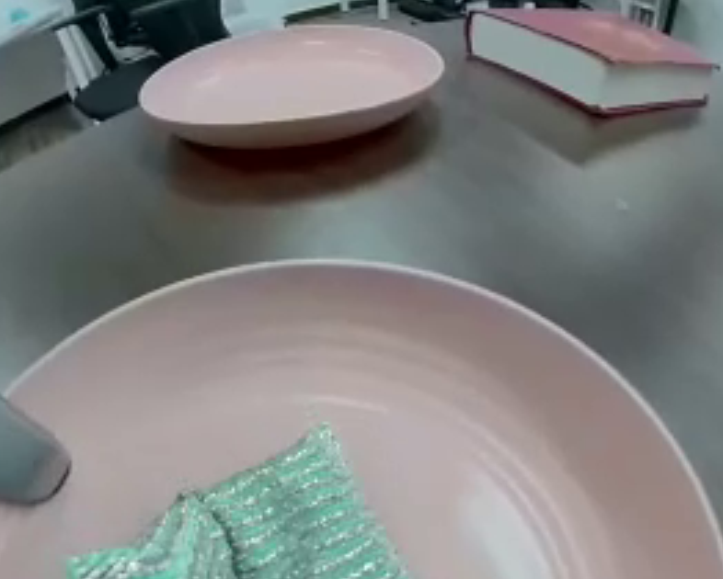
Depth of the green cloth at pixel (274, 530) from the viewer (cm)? Depth: 10.3 cm.
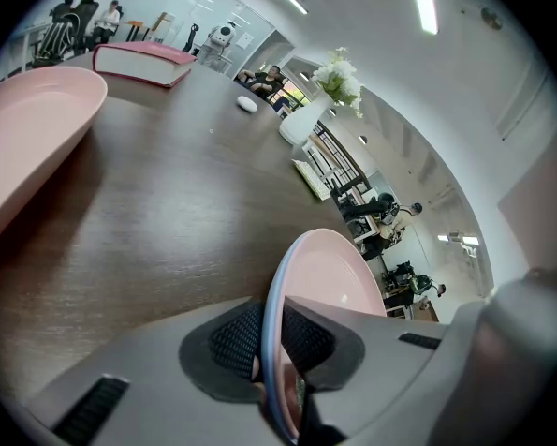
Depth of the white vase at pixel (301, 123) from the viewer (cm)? Depth: 40.7 cm.
